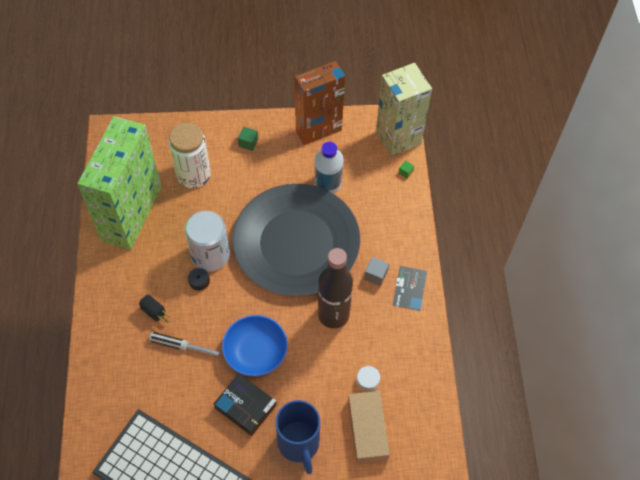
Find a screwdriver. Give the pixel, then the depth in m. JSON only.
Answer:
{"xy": [179, 343], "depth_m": 1.614}

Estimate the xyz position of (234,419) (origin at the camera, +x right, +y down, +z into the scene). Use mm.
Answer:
(-147, 309, 1539)

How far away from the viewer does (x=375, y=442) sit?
151.8 cm

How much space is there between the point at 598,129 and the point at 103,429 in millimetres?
1121

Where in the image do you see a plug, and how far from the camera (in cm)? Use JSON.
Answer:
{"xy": [153, 308], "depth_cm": 162.8}

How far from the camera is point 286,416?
1515 millimetres

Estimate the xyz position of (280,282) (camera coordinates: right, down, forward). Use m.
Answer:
(-0.074, 0.080, 1.683)

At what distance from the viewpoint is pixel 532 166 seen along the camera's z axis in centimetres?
283.2

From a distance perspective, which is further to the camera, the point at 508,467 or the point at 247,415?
the point at 508,467

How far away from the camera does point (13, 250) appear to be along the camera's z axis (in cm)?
266.4

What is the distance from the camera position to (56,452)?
2.376 metres

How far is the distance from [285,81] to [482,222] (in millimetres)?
813

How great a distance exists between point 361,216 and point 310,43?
1.442 m

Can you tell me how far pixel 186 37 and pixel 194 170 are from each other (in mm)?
1462

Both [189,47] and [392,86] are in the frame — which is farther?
[189,47]

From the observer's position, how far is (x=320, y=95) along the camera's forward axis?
1.726 meters

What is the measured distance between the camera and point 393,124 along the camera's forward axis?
175.0 centimetres

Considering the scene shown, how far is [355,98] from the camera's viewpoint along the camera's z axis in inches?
116.21

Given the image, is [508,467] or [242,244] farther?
[508,467]
